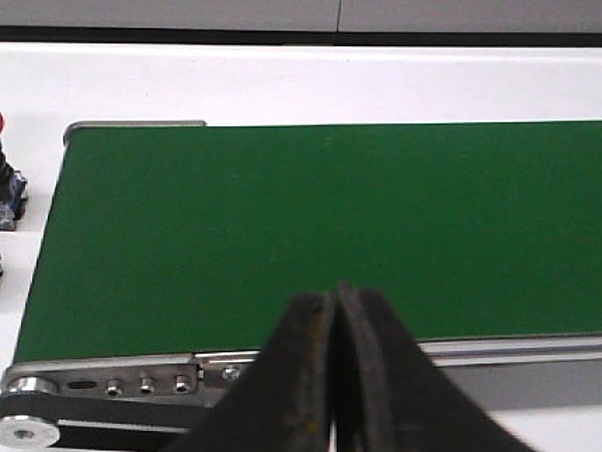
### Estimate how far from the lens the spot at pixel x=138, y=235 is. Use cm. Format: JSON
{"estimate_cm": 35.1}

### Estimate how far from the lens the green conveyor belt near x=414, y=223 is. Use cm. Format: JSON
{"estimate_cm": 36.2}

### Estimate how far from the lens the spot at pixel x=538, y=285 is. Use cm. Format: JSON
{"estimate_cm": 33.8}

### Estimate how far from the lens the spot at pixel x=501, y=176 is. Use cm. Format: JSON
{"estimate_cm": 38.7}

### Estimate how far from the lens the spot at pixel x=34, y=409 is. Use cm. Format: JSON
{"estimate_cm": 28.8}

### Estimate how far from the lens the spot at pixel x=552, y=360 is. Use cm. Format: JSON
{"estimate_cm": 33.3}

